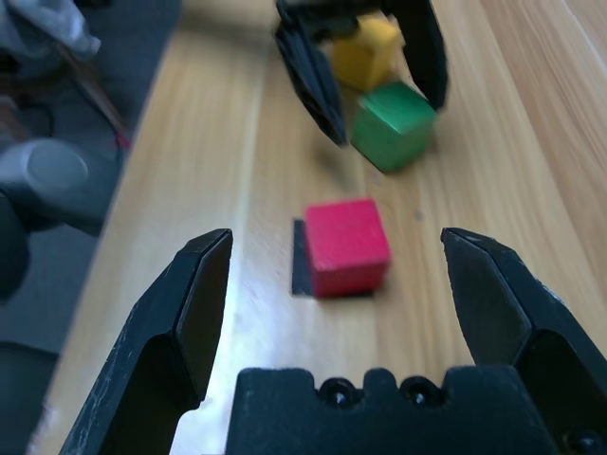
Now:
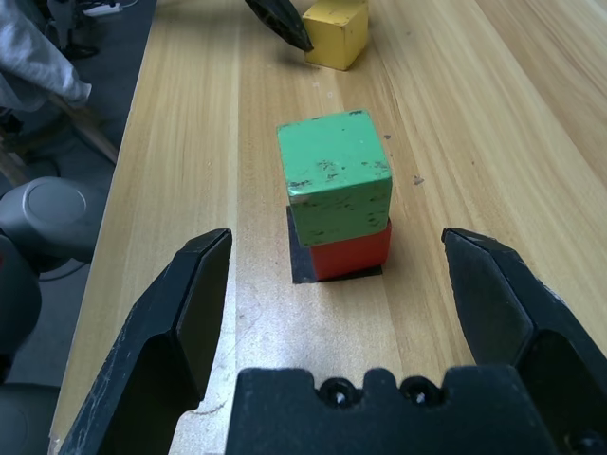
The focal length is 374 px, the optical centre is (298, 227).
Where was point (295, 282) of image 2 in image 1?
[293, 294]
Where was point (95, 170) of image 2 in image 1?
[90, 126]
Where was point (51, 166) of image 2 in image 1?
[45, 114]
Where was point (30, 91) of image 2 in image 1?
[35, 36]
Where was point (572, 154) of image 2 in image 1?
[560, 212]
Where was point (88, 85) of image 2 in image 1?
[97, 41]
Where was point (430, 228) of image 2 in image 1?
[422, 263]
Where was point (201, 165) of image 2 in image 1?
[216, 163]
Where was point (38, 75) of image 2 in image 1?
[47, 22]
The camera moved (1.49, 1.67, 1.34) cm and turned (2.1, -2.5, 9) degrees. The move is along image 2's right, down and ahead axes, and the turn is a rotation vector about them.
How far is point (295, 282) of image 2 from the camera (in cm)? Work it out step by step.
Same point in image 1: (293, 294)
Lens distortion: small
With the camera's turn undone = (293, 294) rotated by (-2.1, 2.5, -9) degrees = (321, 307)
Disparity in x = 321 − 295 = 26 px
Pixels from centre = 321 − 298 = 23 px
Depth = (focal length × move right − pixels from centre × move ahead) / disparity = (374 × 1.49 − 23 × 1.34) / 26 = (557.26 − 30.82) / 26 = 526.44 / 26 = 20.2 cm
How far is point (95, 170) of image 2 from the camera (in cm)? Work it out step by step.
Same point in image 1: (90, 126)
Lens distortion: small
With the camera's turn undone = (90, 126) rotated by (-2.1, 2.5, -9) degrees = (101, 174)
Disparity in x = 101 − 95 = 6 px, too small to triangulate
Depth ≈ 148.6 cm
